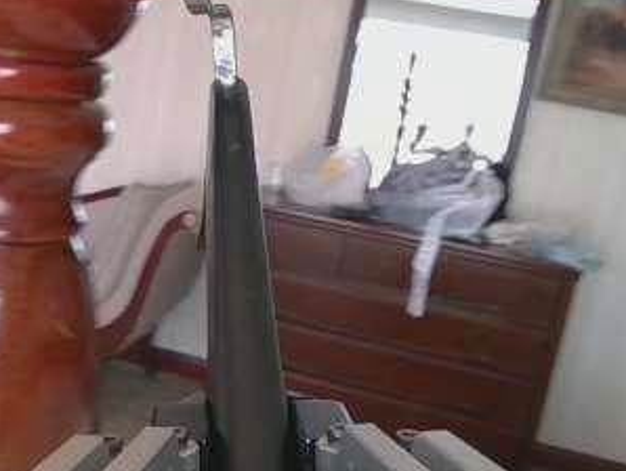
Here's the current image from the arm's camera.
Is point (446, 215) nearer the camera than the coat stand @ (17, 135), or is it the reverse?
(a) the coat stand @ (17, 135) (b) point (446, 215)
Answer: a
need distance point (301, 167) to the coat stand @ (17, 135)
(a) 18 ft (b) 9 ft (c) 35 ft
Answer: b
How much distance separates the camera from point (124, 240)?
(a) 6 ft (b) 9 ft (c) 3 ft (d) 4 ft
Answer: b
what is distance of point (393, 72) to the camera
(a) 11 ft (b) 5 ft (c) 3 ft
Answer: a
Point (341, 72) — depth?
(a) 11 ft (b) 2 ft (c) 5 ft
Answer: a
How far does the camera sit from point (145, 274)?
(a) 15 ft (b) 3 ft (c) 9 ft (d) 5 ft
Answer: c
